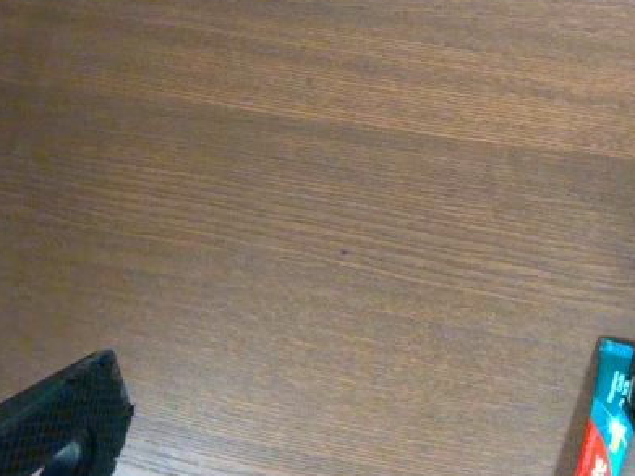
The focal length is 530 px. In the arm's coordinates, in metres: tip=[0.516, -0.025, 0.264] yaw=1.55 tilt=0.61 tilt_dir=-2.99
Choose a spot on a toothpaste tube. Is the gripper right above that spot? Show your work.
Toothpaste tube: at (606, 437)
Spot straight below the gripper: (428, 296)
Offset right in the picture ≈ 0.110 m
Offset up in the picture ≈ -0.084 m
Picture right, in the arm's axes = (cos(yaw), sin(yaw)) = (cos(1.55), sin(1.55)) = (0.021, 1.000)
Picture up, in the arm's axes = (-sin(yaw), cos(yaw)) = (-1.000, 0.021)
Move = offset right · picture right + offset up · picture up = 0.110 · (0.021, 1.000) + (-0.084) · (-1.000, 0.021) = (0.086, 0.108) m
Target = tip + move = (0.516, -0.025) + (0.086, 0.108) = (0.602, 0.083) m
Length of the move = √(0.086² + 0.108²) = 0.138 m
Lined up (within 0.02 m)? 0.138 ≥ 0.02, so no
